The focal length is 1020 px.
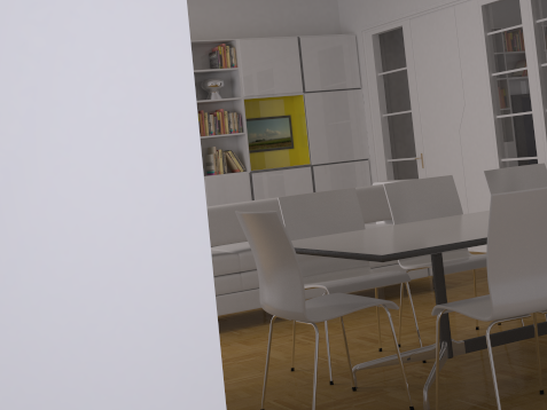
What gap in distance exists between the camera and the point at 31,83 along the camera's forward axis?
1266 mm

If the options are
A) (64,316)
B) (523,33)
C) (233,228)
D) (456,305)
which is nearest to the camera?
(64,316)

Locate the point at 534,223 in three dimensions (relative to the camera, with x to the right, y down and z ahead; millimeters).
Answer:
(988, 76, 3801)

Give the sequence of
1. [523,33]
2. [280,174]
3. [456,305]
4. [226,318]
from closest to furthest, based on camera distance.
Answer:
[456,305] → [226,318] → [523,33] → [280,174]

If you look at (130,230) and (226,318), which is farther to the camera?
(226,318)

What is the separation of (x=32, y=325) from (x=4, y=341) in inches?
1.4

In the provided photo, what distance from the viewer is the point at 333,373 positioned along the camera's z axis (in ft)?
17.7

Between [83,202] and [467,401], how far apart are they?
3.48m

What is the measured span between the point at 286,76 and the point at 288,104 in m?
0.45

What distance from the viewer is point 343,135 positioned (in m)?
11.7

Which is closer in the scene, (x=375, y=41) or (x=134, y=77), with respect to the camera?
(x=134, y=77)

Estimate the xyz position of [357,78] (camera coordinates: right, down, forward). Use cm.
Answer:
(97, -147, 1174)

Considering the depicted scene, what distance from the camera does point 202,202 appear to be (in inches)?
53.2

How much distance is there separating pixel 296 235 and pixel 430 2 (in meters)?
5.34

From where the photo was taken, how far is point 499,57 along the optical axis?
30.5 feet

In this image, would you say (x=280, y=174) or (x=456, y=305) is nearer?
(x=456, y=305)

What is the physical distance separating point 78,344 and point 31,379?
6 cm

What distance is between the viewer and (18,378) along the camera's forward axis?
4.15 feet

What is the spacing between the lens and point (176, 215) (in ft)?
4.39

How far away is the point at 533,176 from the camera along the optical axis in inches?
246

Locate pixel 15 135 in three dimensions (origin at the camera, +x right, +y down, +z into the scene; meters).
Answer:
(-0.31, -0.09, 1.26)

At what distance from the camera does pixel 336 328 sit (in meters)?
6.73

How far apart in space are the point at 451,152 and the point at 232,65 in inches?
105
